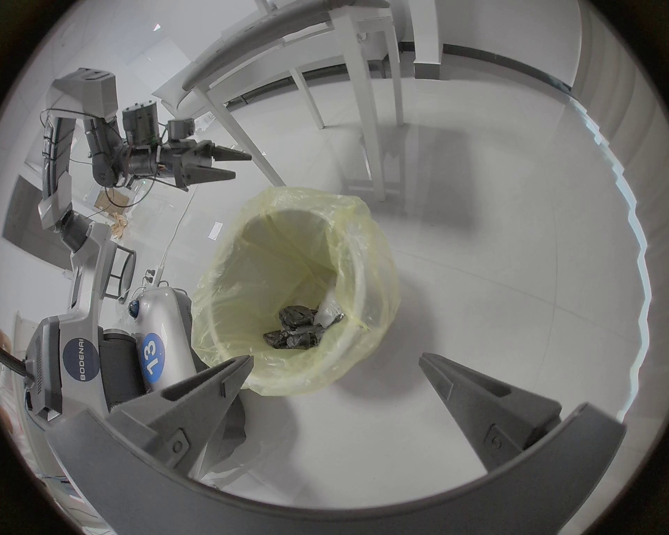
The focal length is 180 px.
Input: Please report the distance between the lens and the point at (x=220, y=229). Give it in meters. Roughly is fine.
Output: 0.66
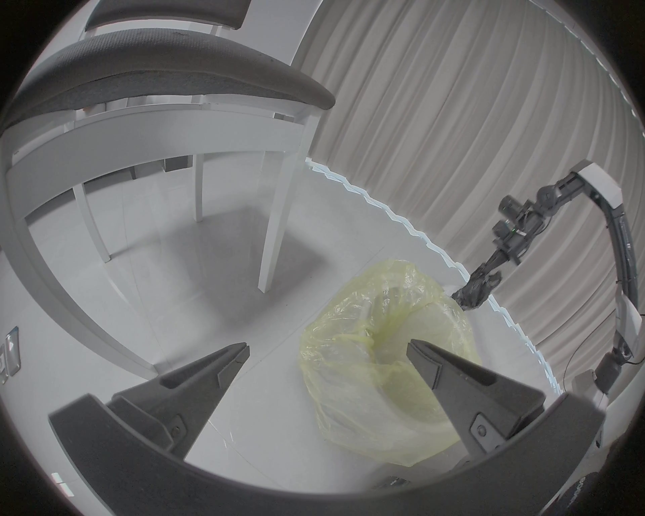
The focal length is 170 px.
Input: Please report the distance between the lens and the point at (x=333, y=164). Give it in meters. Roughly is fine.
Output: 1.43
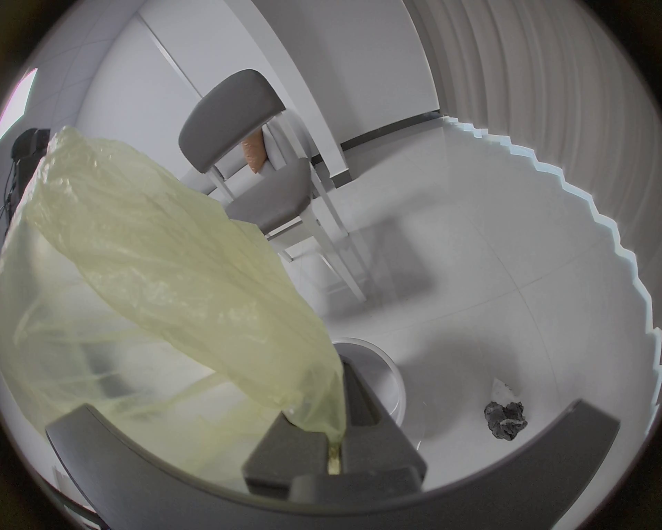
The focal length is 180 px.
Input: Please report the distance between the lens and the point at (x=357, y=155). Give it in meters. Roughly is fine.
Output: 1.45
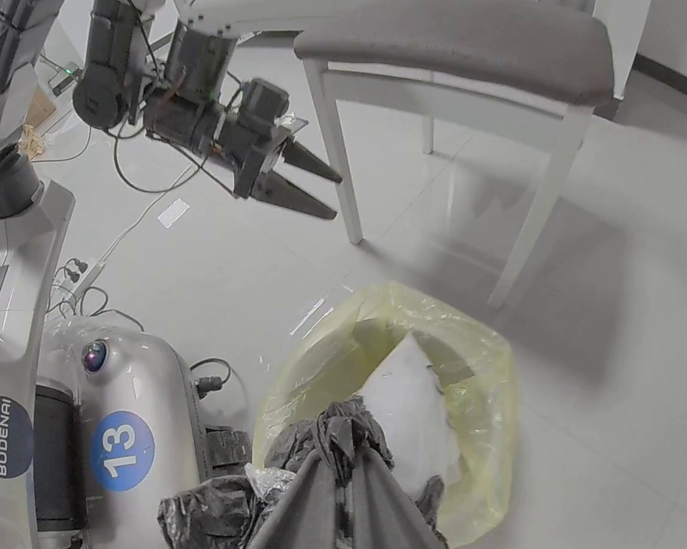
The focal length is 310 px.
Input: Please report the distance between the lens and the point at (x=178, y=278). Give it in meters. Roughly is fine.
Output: 0.77
